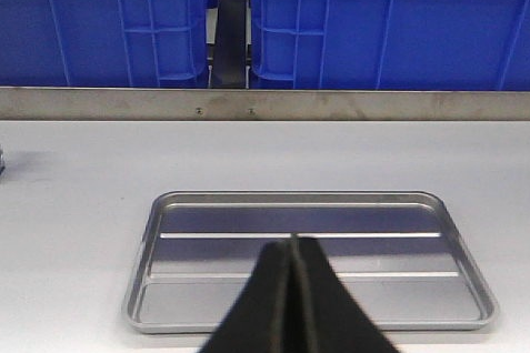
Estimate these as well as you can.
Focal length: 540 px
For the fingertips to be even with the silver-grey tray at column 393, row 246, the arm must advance 25.1 centimetres.
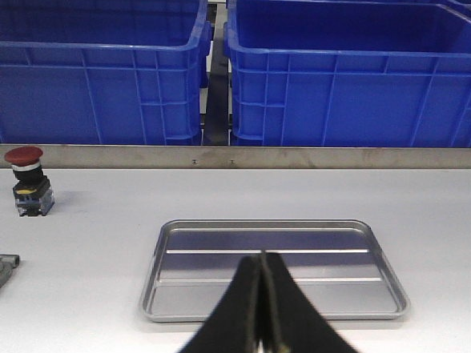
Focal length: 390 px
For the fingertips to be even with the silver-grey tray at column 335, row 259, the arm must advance 25.1 centimetres.
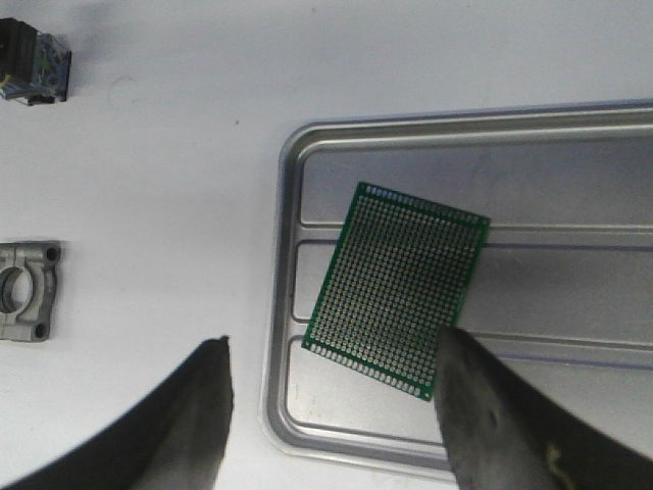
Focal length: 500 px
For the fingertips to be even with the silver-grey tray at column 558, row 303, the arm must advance 7.6 centimetres.
